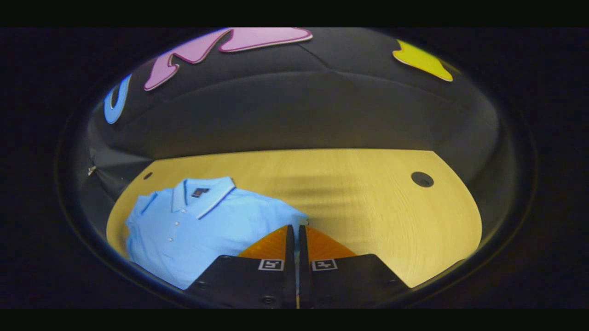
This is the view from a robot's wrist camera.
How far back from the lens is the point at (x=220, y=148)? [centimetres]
40.8

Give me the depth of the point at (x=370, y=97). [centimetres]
25.6

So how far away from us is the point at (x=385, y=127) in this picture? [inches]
12.4

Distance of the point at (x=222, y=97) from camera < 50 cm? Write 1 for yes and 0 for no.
1

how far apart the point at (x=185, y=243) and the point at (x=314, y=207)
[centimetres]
24.3

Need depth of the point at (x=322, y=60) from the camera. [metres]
0.202

